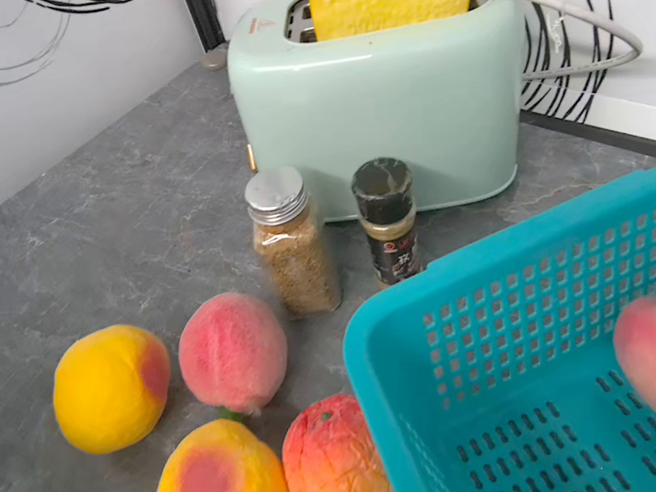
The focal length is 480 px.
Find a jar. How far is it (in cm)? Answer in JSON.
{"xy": [288, 230], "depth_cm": 33.3}
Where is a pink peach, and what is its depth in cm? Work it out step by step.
Location: (235, 338)
Endpoints: (181, 336), (286, 366)
Span in pixels = sqrt((286 - 181)**2 + (366 - 336)**2) = 109 px
Real span ~ 7.2 cm
Depth = focal length * real span / span in pixels = 480 * 7.2 / 109 = 31.7 cm
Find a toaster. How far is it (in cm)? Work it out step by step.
Location: (413, 91)
Endpoints: (237, 106), (519, 104)
Span in pixels = sqrt((519 - 237)**2 + (106 - 104)**2) = 282 px
Real span ~ 21.7 cm
Depth = focal length * real span / span in pixels = 480 * 21.7 / 282 = 36.9 cm
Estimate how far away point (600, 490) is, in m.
0.270
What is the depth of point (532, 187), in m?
0.433
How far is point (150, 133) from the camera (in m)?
0.637
